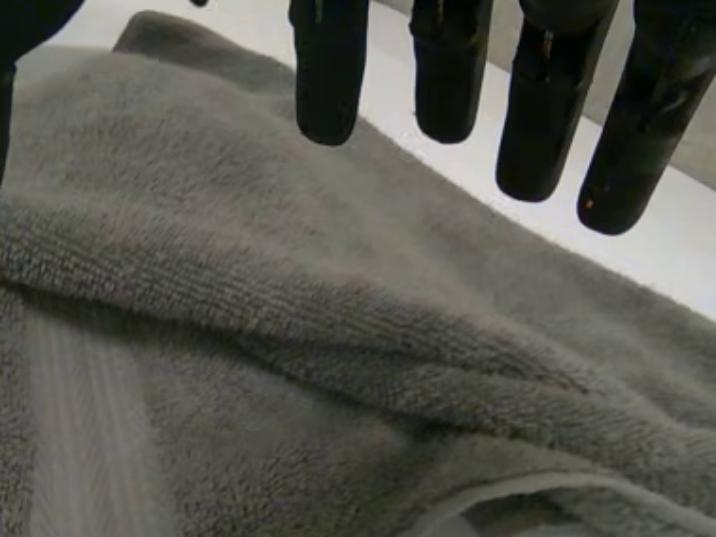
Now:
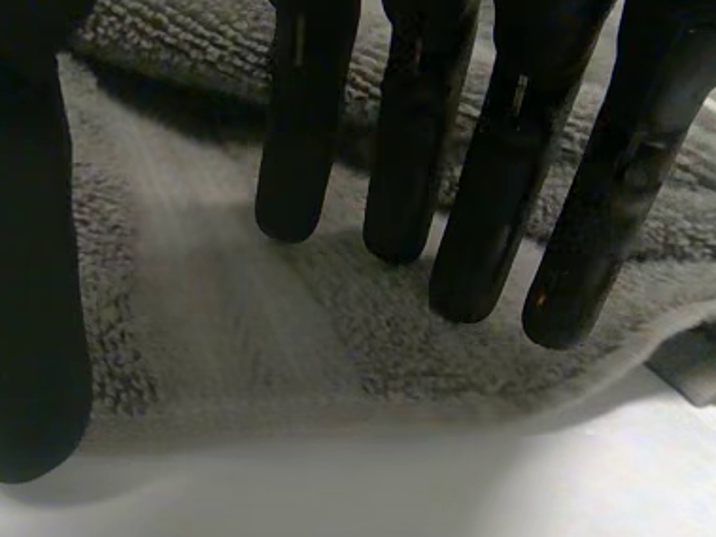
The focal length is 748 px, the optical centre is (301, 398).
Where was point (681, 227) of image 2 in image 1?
[484, 410]
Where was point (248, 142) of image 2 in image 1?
[148, 342]
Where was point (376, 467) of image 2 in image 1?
out of view
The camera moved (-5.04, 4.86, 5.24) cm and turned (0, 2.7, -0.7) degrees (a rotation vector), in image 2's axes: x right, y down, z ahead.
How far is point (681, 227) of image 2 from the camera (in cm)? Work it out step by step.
In image 1: (484, 410)
Lens distortion: small
With the camera's turn undone = (484, 410) rotated by (0, -2.7, 0.7) degrees = (447, 412)
Parallax in x = 447 − 681 = -234 px
Pixels from centre = 447 − 301 = 146 px
Depth = (focal length × move right − pixels from centre × move ahead) ÷ parallax = (748 × (-5.04) − 146 × 5.24) ÷ (-234) = (-3769.92 − 765.04) ÷ (-234) = -4534.96 ÷ (-234) = 19.4 cm
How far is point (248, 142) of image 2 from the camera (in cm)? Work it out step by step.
In image 1: (148, 342)
Lens distortion: small
With the camera's turn undone = (148, 342) rotated by (0, -2.7, 0.7) degrees = (112, 339)
Parallax in y = 339 − 142 = 197 px
Pixels from centre = 339 − 398 = -59 px
Depth = (focal length × move down − pixels from centre × move ahead) ÷ parallax = (748 × 4.86 − (-59) × 5.24) ÷ 197 = (3635.28 − (-309.16)) ÷ 197 = 3944.44 ÷ 197 = 20.0 cm
